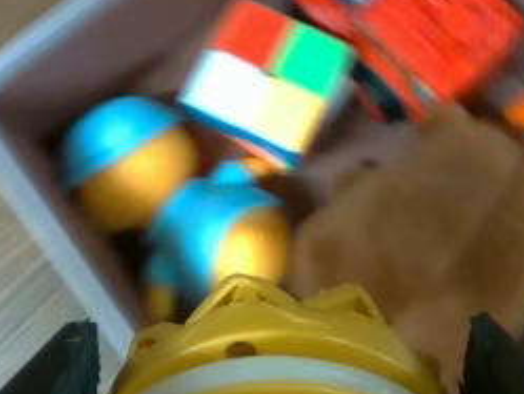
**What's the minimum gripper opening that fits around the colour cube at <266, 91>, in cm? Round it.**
about 6 centimetres

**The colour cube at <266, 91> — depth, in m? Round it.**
about 0.27 metres

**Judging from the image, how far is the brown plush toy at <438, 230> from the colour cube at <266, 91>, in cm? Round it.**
about 9 centimetres

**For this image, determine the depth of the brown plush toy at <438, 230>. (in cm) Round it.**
about 23 centimetres

